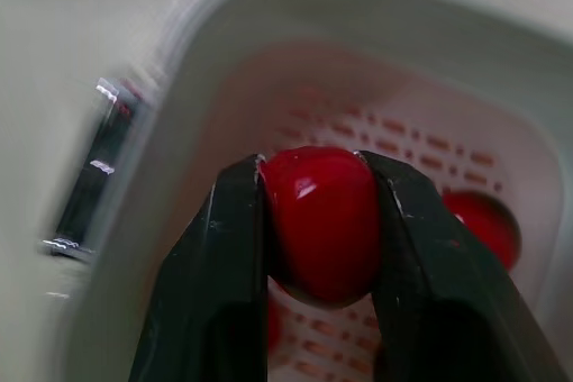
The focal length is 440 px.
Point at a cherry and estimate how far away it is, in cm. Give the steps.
Pixel: (321, 192)
Edges: (316, 148), (330, 305)
Size in the image = √((330 − 316)² + (305 − 148)²) = 158 px
True size ≈ 2.8 cm
Depth = focal length × true size ÷ size in the image = 440 × 2.8 ÷ 158 = 7.8 cm
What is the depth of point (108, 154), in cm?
10.8
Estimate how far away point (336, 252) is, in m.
0.076
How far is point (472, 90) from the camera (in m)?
0.162
